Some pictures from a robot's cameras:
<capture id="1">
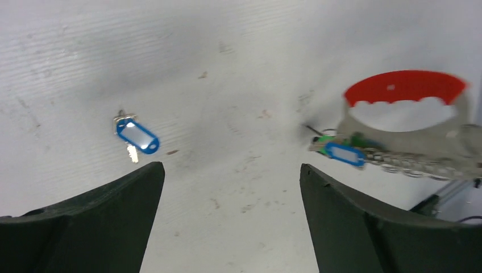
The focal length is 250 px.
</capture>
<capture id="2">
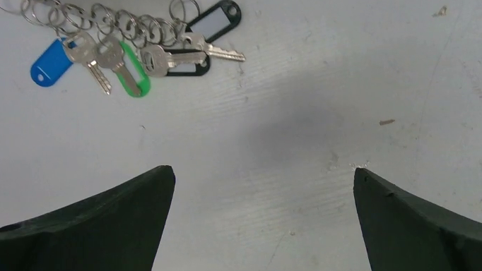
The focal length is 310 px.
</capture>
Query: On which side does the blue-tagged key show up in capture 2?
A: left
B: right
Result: A
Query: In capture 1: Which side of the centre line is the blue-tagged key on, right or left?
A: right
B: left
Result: A
